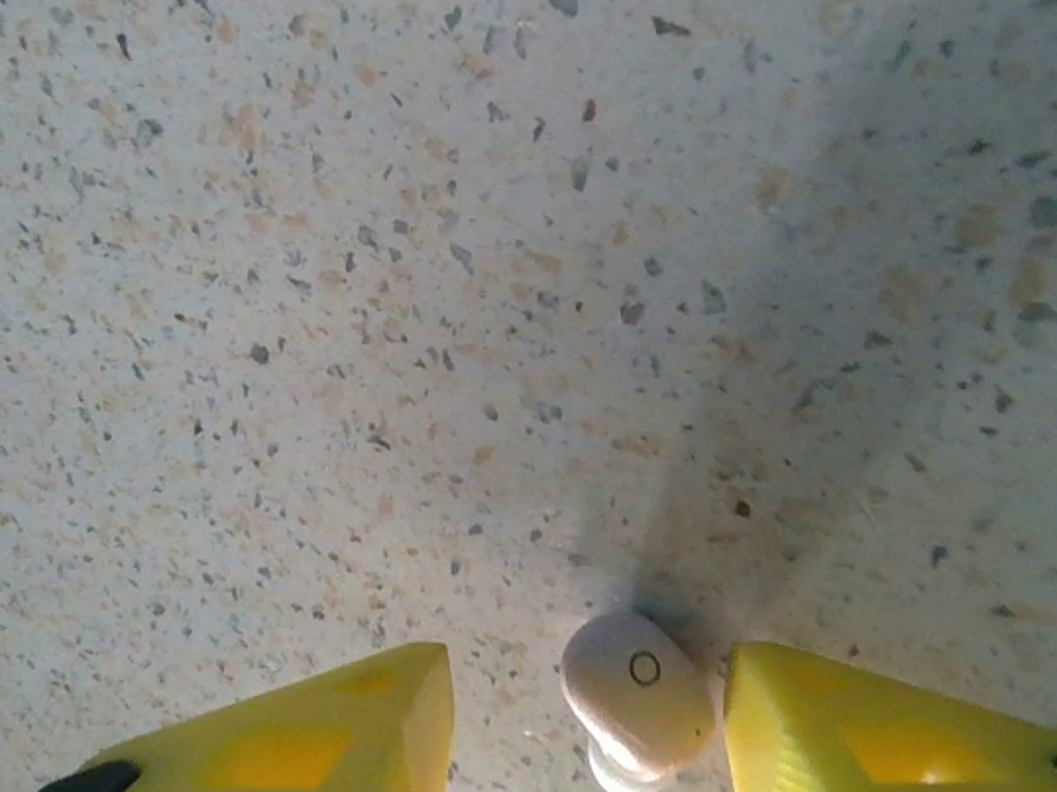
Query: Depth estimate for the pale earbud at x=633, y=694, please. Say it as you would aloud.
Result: Ten centimetres
